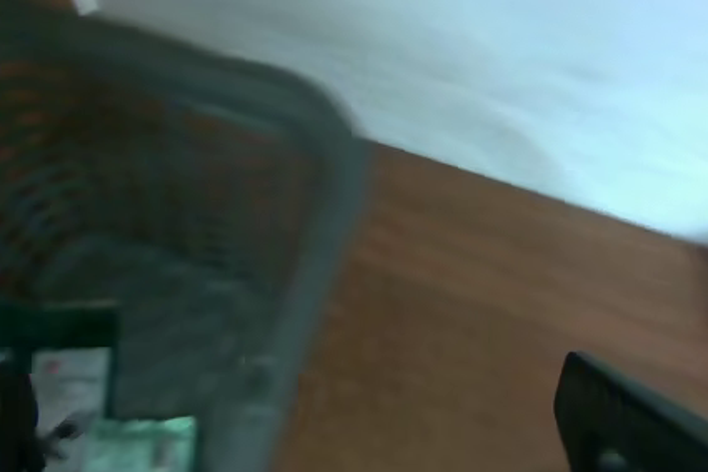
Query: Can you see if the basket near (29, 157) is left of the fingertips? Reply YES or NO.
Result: YES
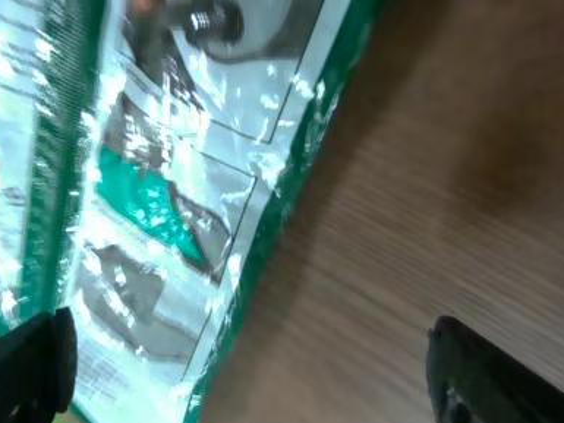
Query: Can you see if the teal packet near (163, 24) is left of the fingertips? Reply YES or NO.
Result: YES
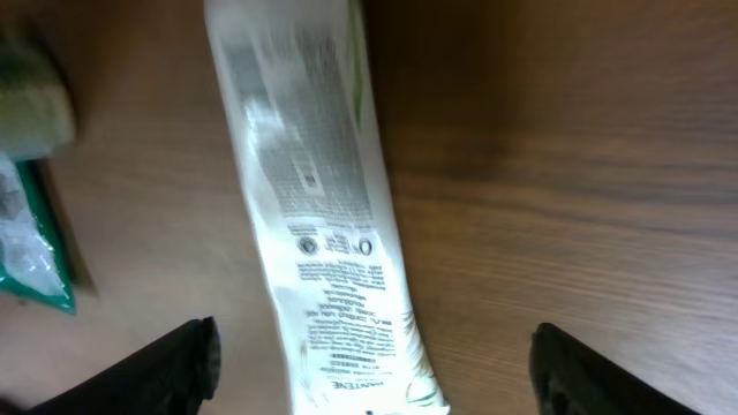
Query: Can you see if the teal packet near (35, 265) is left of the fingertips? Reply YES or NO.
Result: YES
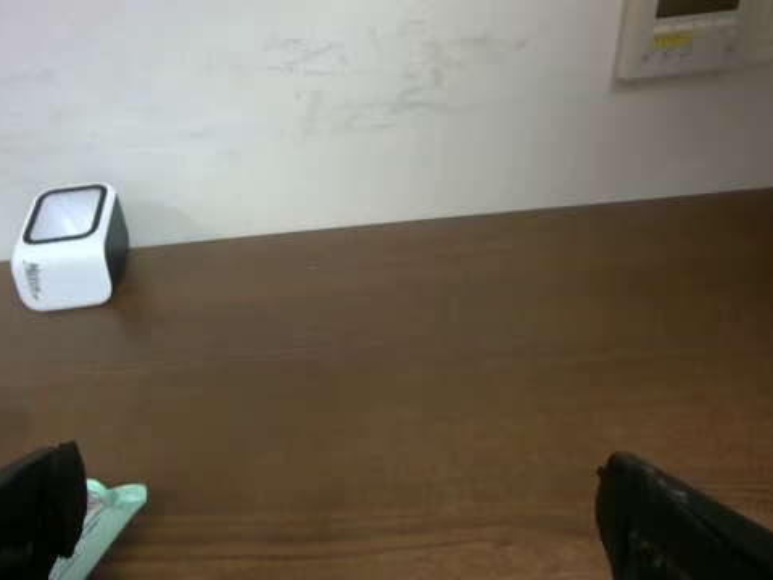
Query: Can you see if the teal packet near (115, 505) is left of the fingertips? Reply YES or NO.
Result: YES
